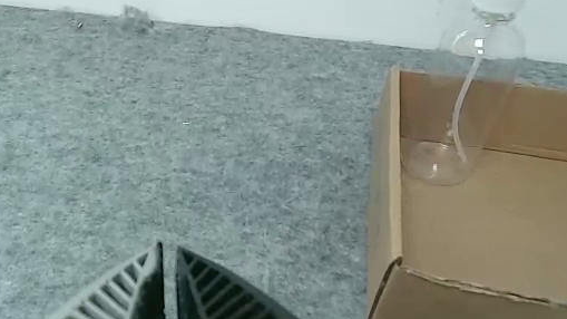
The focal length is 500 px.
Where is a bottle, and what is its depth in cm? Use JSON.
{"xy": [471, 70], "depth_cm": 26.0}
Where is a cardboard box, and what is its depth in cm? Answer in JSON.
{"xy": [471, 262], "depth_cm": 26.6}
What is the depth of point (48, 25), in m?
0.467
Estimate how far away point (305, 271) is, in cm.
26.4
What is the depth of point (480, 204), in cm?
29.6
